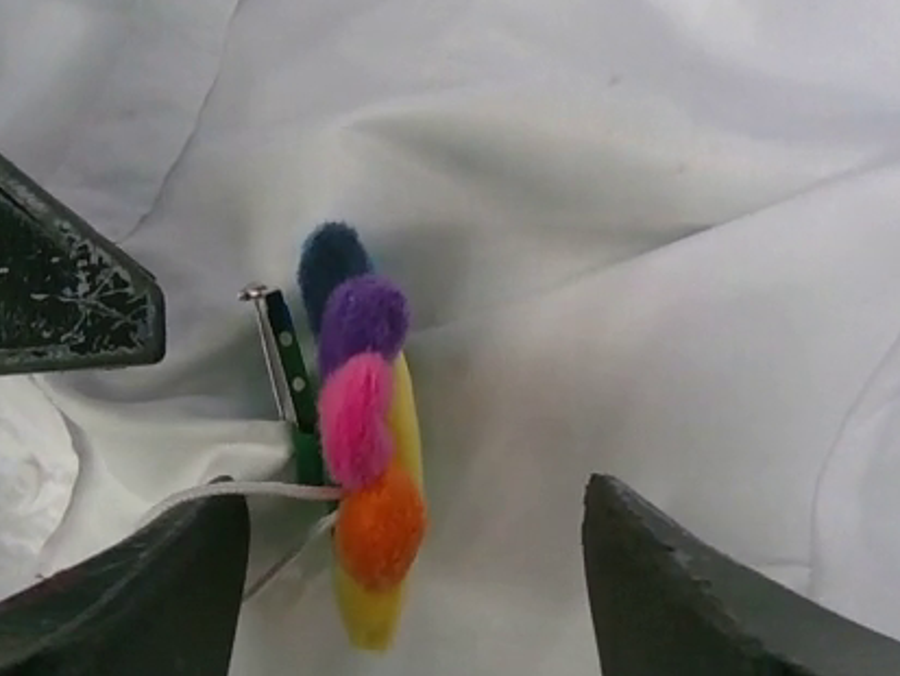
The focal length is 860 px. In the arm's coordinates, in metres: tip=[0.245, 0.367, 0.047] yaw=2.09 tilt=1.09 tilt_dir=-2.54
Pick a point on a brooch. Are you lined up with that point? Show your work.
Brooch: pixel (360, 439)
Spot straight below the gripper: (414, 493)
Offset right in the image ≈ -0.003 m
Offset up in the image ≈ 0.006 m
Image right, in the arm's axes = (cos(yaw), sin(yaw)) = (cos(2.09), sin(2.09)) = (-0.496, 0.868)
Image up, in the arm's axes = (-sin(yaw), cos(yaw)) = (-0.868, -0.496)
Move = offset right × image right + offset up × image up = -0.003 × (-0.496, 0.868) + 0.006 × (-0.868, -0.496) = (-0.004, -0.006) m
Goal = tip + move = (0.245, 0.367) + (-0.004, -0.006) = (0.241, 0.361) m
Length of the move = √((-0.004)² + (-0.006)²) = 0.007 m
Lined up (within 0.02 m)? 0.007 < 0.02, so yes
